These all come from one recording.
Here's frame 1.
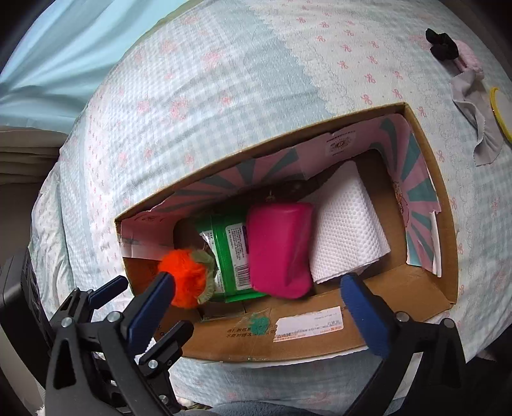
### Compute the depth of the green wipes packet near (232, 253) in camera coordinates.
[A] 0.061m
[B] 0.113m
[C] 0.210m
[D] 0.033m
[C] 0.210m

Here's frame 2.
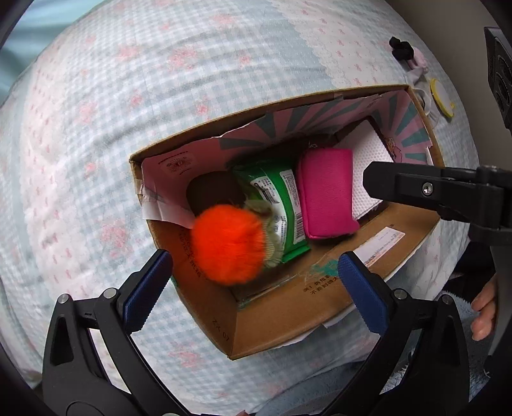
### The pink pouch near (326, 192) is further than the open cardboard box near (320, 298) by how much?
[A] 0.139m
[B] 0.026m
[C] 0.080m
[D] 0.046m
[D] 0.046m

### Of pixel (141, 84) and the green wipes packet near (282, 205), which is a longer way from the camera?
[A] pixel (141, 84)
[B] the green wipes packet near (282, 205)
[A] pixel (141, 84)

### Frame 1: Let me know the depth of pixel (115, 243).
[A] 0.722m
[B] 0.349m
[B] 0.349m

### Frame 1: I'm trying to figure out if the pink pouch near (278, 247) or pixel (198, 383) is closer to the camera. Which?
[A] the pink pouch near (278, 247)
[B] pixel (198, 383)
[A] the pink pouch near (278, 247)

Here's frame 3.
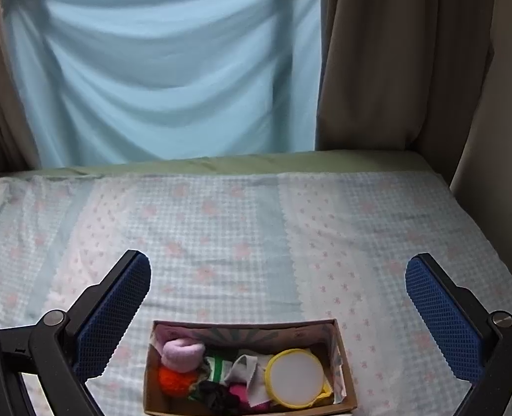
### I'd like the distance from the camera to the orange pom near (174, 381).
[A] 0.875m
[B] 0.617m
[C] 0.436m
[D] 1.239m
[C] 0.436m

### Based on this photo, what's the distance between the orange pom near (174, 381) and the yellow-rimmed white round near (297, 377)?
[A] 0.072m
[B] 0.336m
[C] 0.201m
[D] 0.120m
[C] 0.201m

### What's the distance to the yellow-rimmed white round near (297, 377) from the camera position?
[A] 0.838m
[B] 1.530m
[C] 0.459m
[C] 0.459m

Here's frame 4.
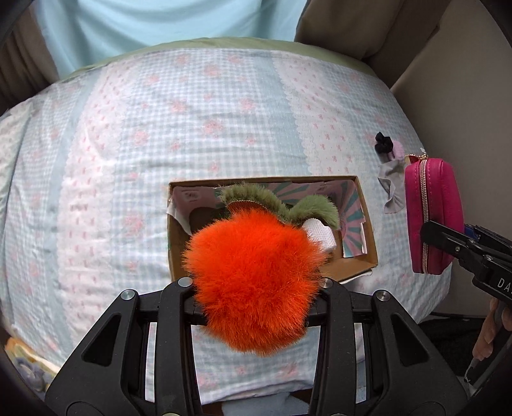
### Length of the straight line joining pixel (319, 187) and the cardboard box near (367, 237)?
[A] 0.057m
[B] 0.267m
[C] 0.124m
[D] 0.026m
[C] 0.124m

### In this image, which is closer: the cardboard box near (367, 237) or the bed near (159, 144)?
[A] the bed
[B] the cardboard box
[B] the cardboard box

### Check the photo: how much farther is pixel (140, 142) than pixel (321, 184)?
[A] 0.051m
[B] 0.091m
[A] 0.051m

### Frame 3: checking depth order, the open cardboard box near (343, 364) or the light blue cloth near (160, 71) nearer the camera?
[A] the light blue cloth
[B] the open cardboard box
[B] the open cardboard box

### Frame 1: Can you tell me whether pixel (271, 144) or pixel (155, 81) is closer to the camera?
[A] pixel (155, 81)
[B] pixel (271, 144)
[B] pixel (271, 144)

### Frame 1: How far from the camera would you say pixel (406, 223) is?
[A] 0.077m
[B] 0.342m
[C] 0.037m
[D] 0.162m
[D] 0.162m

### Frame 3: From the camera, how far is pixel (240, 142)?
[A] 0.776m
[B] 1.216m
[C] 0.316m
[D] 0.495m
[B] 1.216m

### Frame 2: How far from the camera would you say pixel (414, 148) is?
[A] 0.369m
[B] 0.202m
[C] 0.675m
[B] 0.202m

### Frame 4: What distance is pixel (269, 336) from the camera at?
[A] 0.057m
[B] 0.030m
[A] 0.057m

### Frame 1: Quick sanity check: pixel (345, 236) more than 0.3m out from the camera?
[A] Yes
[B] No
[B] No

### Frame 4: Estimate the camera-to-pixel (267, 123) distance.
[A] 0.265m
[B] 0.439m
[B] 0.439m

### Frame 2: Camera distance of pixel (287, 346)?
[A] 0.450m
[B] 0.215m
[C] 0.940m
[B] 0.215m

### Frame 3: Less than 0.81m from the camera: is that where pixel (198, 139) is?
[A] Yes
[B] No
[B] No

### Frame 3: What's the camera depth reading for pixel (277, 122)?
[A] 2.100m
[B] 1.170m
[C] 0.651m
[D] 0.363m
[B] 1.170m

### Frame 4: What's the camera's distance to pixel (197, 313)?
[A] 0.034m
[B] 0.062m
[B] 0.062m

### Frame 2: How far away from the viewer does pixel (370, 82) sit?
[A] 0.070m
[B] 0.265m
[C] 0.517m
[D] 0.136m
[B] 0.265m

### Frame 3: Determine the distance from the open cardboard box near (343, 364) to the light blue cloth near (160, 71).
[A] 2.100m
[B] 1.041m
[B] 1.041m

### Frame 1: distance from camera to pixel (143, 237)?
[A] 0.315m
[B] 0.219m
[B] 0.219m

